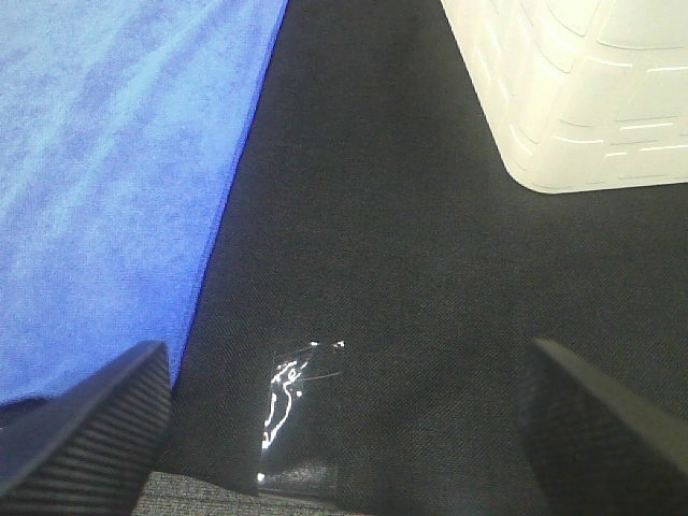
TCP aim correction toward the blue towel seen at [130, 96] (mm; positive means right and up) = -185, 19
end-effector offset to the perforated plastic white basket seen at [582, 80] (mm; positive means right and up and forward) = 152, 45, 243
the blue towel camera range (mm) = 491
